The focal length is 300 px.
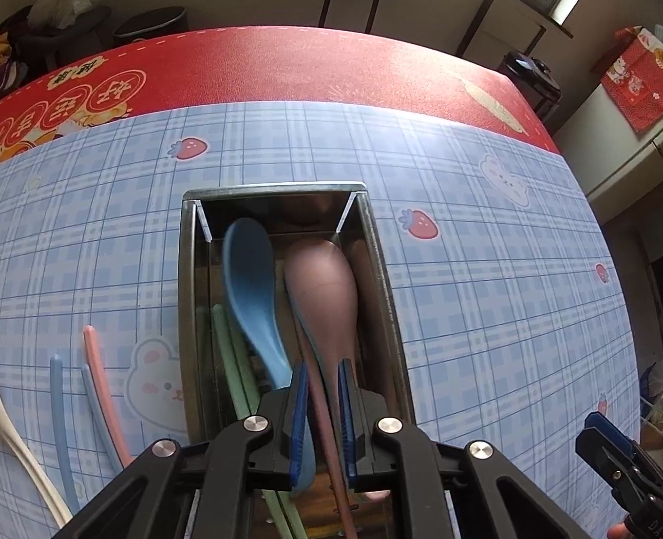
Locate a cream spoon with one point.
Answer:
[7, 424]

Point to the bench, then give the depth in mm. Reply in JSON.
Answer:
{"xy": [493, 307], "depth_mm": 194}

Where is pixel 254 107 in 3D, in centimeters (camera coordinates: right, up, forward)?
(-6.5, 14.0, 22.5)

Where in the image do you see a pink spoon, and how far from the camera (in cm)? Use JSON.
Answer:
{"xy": [323, 288], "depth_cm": 14.5}

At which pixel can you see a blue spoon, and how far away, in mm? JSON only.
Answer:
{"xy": [250, 298], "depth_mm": 141}

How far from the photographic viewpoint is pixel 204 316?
0.434ft

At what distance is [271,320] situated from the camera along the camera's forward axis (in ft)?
0.47

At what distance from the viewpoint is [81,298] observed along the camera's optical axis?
13.8 cm

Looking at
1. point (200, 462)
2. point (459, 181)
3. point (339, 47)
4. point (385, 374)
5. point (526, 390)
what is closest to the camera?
point (200, 462)

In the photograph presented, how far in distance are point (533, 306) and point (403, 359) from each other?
156 mm

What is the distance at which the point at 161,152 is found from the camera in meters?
0.19

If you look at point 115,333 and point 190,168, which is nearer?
point 115,333

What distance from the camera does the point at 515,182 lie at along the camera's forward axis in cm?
26.1

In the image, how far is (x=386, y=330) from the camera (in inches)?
5.11

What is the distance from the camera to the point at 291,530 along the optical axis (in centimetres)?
11.3

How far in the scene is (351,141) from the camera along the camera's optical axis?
22.8 centimetres

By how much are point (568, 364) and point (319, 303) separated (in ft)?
0.74

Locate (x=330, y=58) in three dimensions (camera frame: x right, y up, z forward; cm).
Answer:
(0.1, 24.4, 28.4)

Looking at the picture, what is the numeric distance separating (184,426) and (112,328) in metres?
0.07

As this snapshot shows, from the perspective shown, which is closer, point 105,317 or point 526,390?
point 105,317

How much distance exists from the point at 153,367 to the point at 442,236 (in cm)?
20.6

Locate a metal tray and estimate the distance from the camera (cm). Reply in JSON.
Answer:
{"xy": [187, 307], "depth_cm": 11.5}
